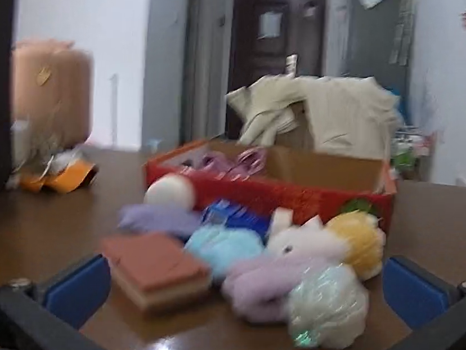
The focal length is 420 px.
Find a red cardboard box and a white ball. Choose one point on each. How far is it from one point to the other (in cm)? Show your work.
Red cardboard box: pixel (274, 189), depth ≈ 50.3 cm
White ball: pixel (171, 190), depth ≈ 51.6 cm
Offset in the image plane ≈ 12.8 cm
Depth offset = 51.6 − 50.3 = 1.3 cm
Distance = √(offset in the image plane² + depth offset²) = √(12.8² + 1.3²) = 12.9 cm
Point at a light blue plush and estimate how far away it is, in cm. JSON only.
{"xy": [224, 243], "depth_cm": 39.8}
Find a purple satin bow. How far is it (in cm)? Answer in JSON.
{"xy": [240, 160], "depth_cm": 69.6}
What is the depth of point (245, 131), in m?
1.379
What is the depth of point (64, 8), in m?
2.986
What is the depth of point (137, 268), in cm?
34.0
